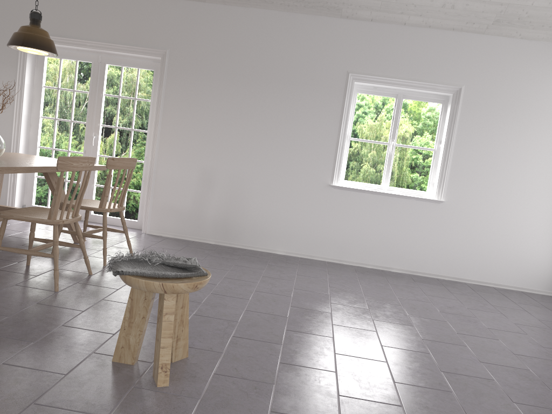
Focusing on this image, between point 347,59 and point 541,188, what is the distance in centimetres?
249

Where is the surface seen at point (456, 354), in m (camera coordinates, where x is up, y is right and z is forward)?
(-0.93, 1.14, 3.03)

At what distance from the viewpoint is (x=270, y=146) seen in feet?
17.4

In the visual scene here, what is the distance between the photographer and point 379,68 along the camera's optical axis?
5.14 meters

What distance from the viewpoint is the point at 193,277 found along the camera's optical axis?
7.34ft

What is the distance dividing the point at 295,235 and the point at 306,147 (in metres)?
1.00

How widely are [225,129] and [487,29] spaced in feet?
9.65

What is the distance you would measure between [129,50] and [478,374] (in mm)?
4719

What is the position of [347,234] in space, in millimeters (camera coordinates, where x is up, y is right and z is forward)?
(-303, 796, 5327)

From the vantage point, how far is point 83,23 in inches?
212

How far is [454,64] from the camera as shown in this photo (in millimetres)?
5065

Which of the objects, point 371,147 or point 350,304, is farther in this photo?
point 371,147

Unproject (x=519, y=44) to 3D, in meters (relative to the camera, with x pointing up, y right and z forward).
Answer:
(1.70, 2.55, 4.99)

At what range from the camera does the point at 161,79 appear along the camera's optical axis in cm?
538

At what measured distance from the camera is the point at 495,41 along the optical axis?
16.4ft

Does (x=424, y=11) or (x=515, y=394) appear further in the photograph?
(x=424, y=11)

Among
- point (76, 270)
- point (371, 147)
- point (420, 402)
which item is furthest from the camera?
point (371, 147)

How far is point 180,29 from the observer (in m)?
5.28

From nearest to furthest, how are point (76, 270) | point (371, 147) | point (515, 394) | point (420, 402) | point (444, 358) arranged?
1. point (420, 402)
2. point (515, 394)
3. point (444, 358)
4. point (76, 270)
5. point (371, 147)

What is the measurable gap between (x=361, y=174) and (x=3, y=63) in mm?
4310

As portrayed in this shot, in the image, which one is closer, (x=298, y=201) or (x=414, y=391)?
(x=414, y=391)

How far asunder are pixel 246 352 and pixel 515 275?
12.5ft

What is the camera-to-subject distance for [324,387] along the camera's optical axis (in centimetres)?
233
